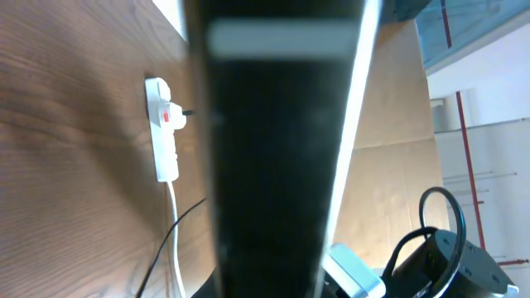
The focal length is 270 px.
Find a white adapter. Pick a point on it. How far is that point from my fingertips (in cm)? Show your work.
Where the fingertips would meet: at (264, 244), depth ≈ 9.5 cm
White adapter: at (166, 117), depth ≈ 51.2 cm
Ahead = object depth - fingertip depth = 51.2 - 9.5 = 41.7 cm
Right of the fingertips ≈ -19.1 cm
Down from the fingertips ≈ -9.5 cm
Distance = √(ahead² + right² + down²) = √(41.7² + (-19.1)² + (-9.5)²) = 46.8 cm
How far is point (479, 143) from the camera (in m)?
2.976
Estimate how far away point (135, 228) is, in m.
0.432
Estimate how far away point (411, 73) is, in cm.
91.7
